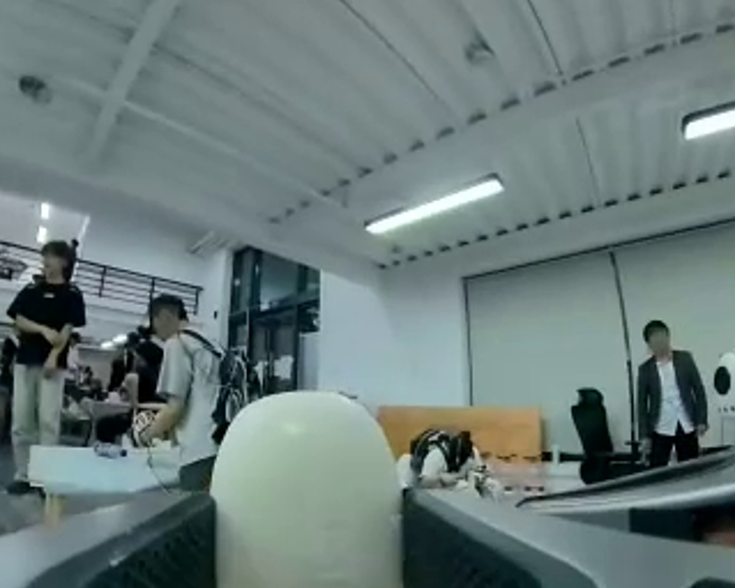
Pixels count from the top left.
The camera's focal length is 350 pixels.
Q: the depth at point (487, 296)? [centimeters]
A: About 451.3 cm.
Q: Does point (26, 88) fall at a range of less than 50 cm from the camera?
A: No.
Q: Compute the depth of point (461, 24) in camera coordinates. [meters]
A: About 1.713 m.
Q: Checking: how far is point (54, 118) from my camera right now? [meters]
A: About 1.822 m.
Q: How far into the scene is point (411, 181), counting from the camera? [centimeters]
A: About 315.2 cm.
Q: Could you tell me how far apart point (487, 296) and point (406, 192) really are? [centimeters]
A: About 192.4 cm.
